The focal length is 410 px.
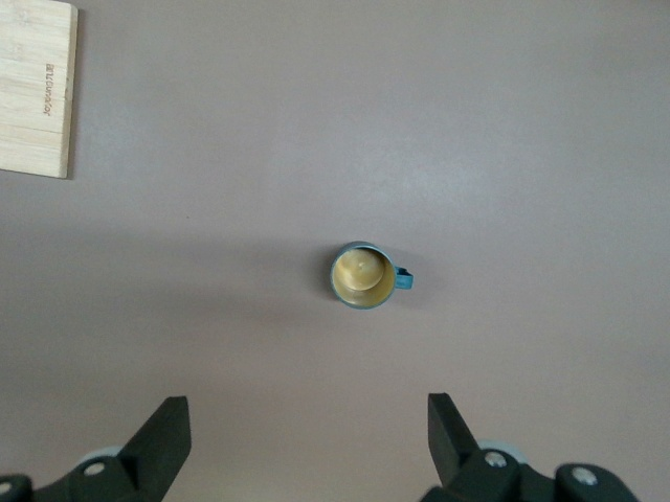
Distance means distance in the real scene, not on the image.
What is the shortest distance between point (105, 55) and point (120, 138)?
0.117m

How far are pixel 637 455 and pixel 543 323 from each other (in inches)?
10.20

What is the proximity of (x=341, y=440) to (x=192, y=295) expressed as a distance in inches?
12.79

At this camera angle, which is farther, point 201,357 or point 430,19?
point 201,357

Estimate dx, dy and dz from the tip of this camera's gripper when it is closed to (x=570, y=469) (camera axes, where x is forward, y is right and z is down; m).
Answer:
(-0.064, 0.068, -0.006)

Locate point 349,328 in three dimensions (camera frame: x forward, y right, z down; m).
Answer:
(0.613, 0.017, 0.115)

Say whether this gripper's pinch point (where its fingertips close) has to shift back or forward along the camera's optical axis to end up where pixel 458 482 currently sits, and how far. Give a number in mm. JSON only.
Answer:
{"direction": "back", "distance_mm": 66}

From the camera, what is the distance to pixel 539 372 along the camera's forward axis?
612 mm

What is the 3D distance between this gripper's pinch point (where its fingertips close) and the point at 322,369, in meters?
0.474

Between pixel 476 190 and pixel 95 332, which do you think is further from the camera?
pixel 95 332

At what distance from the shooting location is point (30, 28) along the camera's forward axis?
551mm

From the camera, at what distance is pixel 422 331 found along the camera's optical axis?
610 millimetres

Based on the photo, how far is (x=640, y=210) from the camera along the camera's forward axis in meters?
0.579

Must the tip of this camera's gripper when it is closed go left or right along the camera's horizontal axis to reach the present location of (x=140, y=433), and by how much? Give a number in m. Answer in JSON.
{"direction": "left", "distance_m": 0.049}

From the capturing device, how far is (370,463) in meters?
0.637

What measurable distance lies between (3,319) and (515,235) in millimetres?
791

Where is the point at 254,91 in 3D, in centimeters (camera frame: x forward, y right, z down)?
(57.6, -11.8, -23.0)

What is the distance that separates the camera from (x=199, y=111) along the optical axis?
58.2 centimetres

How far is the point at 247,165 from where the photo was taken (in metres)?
0.589

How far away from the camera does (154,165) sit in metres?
0.593

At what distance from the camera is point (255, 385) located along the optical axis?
62.8 cm

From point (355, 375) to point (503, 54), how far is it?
0.512 m

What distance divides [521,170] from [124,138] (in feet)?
1.900

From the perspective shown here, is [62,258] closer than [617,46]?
No

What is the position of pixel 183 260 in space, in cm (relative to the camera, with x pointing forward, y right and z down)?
(60.8, -23.2, 1.2)
